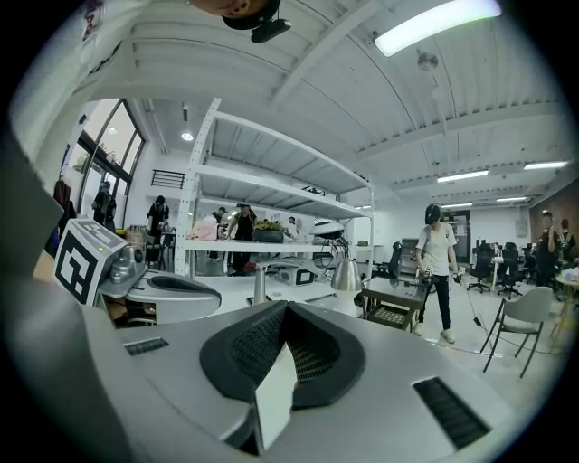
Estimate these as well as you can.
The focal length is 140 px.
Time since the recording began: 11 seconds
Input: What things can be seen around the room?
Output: There are shelves, chairs, a kettle, a cube, ceiling lights, windows and several people.
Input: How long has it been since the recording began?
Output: It has been 11 seconds since the recording began.
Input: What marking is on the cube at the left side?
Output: It has a blocky black and white square marker printed on it.
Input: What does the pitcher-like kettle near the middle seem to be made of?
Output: Shiny metal
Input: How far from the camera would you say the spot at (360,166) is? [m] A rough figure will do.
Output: I'd estimate 2.6 m.
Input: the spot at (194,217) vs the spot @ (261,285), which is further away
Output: The farther one is the spot at (194,217).
